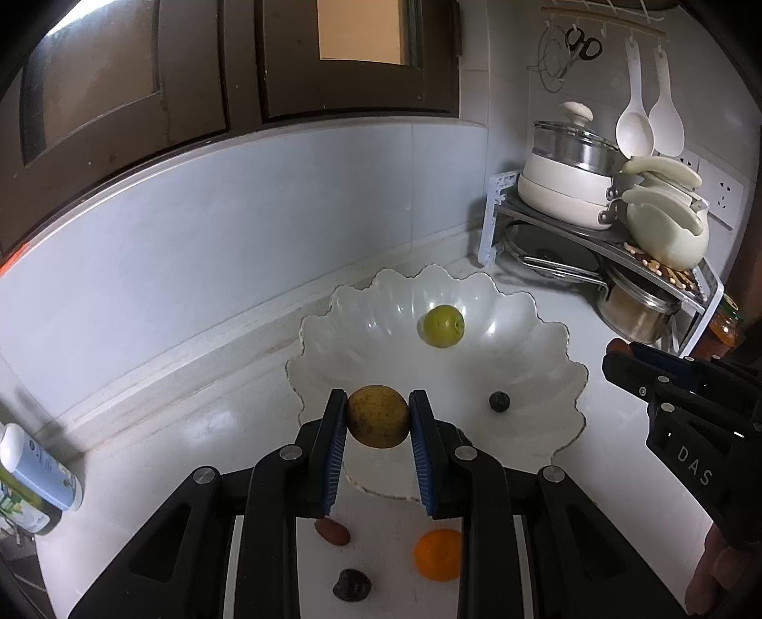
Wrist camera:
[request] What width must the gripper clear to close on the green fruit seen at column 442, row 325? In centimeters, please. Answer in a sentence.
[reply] The real-world width of the green fruit seen at column 442, row 325 is close to 5.5 centimeters.
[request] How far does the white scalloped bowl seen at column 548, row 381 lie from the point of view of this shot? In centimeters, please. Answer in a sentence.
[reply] The white scalloped bowl seen at column 548, row 381 is at a depth of 26.2 centimeters.
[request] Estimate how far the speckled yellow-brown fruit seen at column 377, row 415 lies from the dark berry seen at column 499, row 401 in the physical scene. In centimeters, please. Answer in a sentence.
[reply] From the dark berry seen at column 499, row 401 to the speckled yellow-brown fruit seen at column 377, row 415 it is 20.6 centimeters.
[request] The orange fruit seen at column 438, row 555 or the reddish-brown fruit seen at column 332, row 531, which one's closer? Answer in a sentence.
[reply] Measured from the camera, the closer of the reddish-brown fruit seen at column 332, row 531 and the orange fruit seen at column 438, row 555 is the orange fruit.
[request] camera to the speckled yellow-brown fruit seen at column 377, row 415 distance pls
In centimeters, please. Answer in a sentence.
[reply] The z-distance from the camera to the speckled yellow-brown fruit seen at column 377, row 415 is 10.4 centimeters.
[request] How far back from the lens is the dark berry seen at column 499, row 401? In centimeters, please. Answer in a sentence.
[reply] The estimated depth of the dark berry seen at column 499, row 401 from the camera is 26.5 centimeters.
